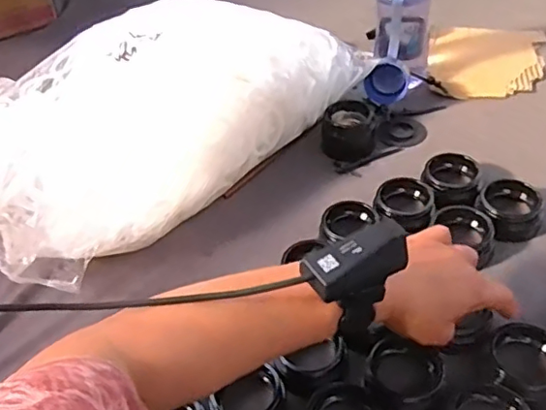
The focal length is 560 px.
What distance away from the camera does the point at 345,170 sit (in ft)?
2.309

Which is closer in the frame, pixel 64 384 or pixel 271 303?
pixel 64 384

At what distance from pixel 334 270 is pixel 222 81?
0.320 metres

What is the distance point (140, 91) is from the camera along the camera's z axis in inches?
24.56

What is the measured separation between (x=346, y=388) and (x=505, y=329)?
0.483 feet

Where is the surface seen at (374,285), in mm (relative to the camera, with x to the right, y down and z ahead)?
(68, 55, 387)

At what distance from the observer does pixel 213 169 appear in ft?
2.012

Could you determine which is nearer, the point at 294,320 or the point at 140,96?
the point at 294,320

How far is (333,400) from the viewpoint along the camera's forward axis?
0.465 m

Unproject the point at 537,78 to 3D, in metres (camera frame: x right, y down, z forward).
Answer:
(0.369, -0.179, 0.809)

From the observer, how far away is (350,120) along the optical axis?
0.717 meters

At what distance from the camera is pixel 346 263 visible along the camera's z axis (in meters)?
0.363

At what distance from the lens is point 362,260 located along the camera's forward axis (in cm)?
36.6

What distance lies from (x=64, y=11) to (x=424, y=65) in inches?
31.86

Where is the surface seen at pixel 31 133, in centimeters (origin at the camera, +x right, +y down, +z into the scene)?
(-28.4, -8.4, 63.3)

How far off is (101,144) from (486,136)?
48.5cm

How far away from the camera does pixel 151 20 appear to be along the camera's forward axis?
0.675 m

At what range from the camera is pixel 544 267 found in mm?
587

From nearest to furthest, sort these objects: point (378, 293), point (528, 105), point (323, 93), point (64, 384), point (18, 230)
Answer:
point (64, 384) → point (378, 293) → point (18, 230) → point (323, 93) → point (528, 105)

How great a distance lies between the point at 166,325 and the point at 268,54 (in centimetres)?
39.0

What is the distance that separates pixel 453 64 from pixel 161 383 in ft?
2.254

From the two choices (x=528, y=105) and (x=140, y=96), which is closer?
(x=140, y=96)

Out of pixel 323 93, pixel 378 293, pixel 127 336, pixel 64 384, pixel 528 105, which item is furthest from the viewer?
pixel 528 105
